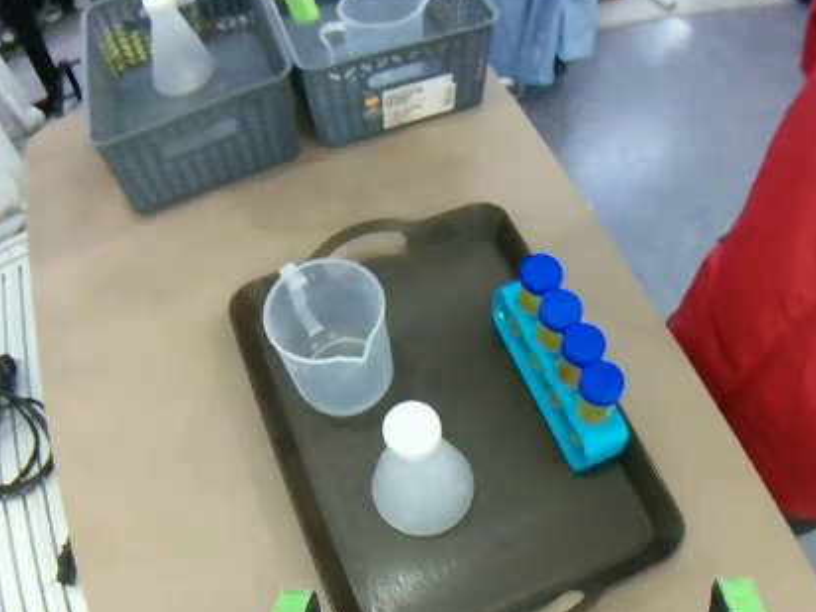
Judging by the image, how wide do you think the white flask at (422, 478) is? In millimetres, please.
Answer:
75 millimetres
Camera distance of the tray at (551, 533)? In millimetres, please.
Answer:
590 millimetres
